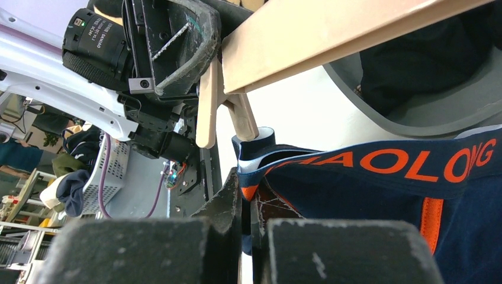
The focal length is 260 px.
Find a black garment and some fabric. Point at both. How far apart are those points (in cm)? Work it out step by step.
Black garment: pixel (70, 187), depth ≈ 70.8 cm
Fabric: pixel (19, 157), depth ≈ 360.1 cm
Offset in the image plane ≈ 276.5 cm
Depth offset = 360.1 − 70.8 = 289.3 cm
Straight-line distance = √(offset in the image plane² + depth offset²) = √(276.5² + 289.3²) = 400.2 cm
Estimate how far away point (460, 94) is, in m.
0.249
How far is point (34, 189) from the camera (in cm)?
372.0
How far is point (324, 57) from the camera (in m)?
0.080
